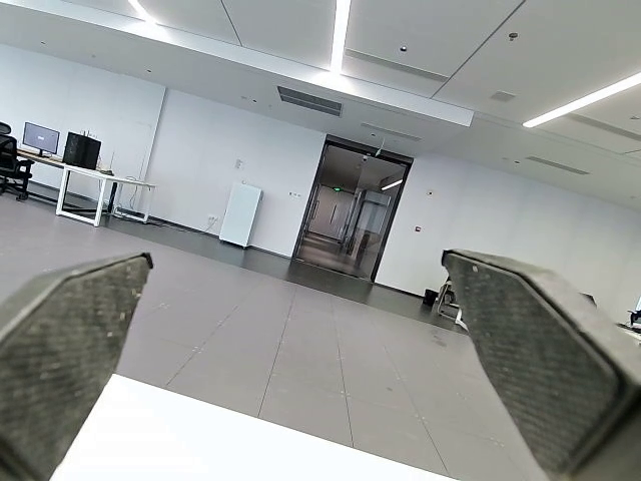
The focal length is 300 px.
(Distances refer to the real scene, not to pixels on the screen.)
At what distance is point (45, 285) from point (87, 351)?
18 millimetres

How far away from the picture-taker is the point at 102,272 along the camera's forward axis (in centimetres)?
7.4

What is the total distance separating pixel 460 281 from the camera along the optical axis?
86 mm

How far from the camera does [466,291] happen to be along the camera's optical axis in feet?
0.274

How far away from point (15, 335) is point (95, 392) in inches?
1.20

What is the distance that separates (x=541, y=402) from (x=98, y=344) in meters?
0.098

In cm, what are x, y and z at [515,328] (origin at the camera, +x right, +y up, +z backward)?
(4.3, -1.6, -6.5)

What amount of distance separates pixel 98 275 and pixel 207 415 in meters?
0.418

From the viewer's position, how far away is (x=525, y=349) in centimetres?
6.3

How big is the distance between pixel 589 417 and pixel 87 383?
0.099 m

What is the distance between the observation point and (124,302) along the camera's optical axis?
0.084 meters

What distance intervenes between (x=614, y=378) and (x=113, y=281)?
10.4cm

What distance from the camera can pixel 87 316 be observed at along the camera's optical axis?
0.069 meters

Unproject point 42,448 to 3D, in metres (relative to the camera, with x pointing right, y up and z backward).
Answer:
(-0.051, -0.036, -0.055)

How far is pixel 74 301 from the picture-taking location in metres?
0.064

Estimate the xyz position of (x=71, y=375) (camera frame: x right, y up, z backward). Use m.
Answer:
(-0.051, -0.026, -0.064)

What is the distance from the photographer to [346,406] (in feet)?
5.526

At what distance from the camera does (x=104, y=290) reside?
75 mm
